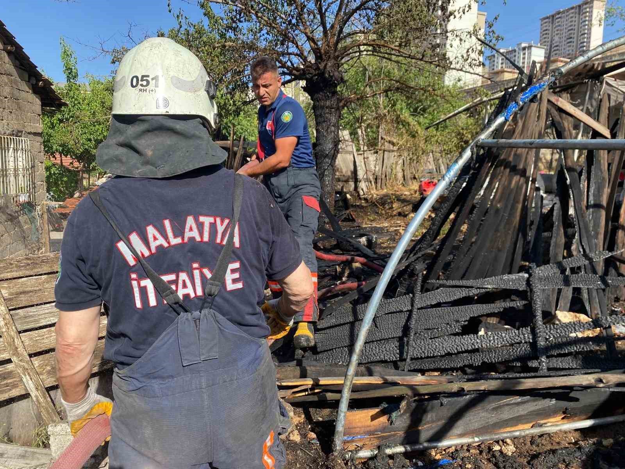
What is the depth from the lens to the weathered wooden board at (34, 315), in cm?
271.7
